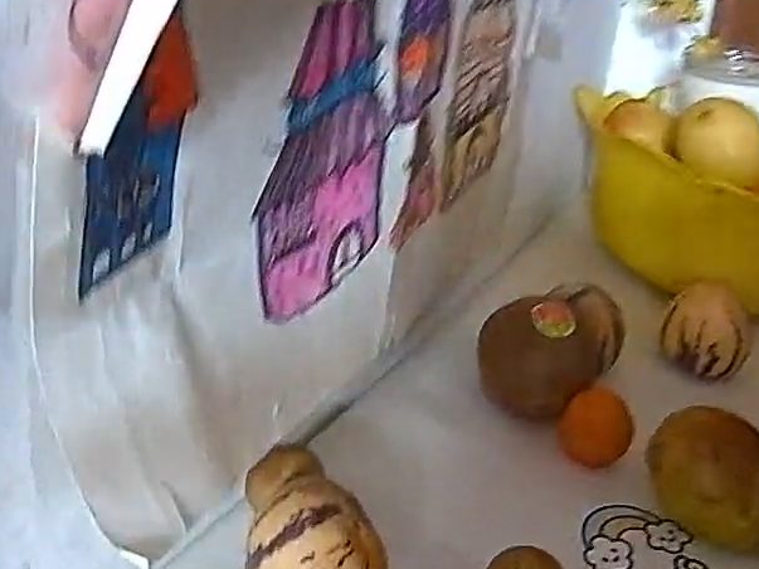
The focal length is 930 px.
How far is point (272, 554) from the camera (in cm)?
29.4
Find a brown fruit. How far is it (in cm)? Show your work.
Position in the image: (535, 351)
Endpoints: (489, 398), (577, 313)
Apparent size = sqrt((577 - 489)**2 + (398 - 313)**2) = 122 px
True size ~ 5.7 cm
Distance from the camera = focal length * true size / apparent size = 930 * 5.7 / 122 = 43.5 cm
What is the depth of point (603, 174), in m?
0.559
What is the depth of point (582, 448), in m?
0.401
